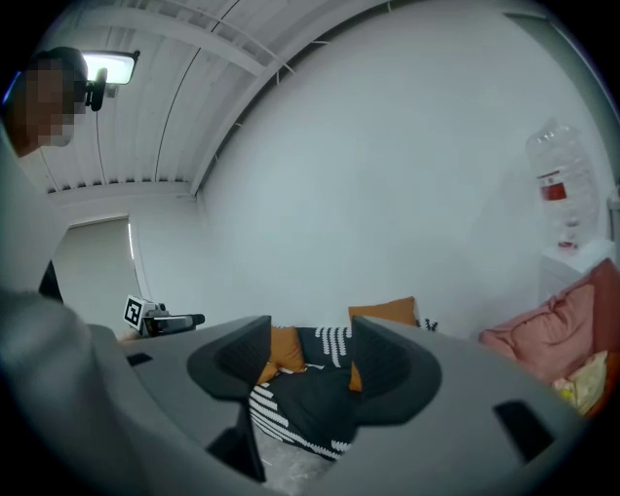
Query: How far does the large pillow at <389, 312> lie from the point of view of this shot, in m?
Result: ~0.693 m
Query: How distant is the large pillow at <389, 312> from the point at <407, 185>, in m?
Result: ~0.652 m
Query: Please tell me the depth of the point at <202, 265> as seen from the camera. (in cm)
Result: ~170.0 cm
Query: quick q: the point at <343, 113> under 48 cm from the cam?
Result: no
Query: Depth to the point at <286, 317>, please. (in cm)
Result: ~120.7 cm
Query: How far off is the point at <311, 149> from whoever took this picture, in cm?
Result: ~84.5 cm
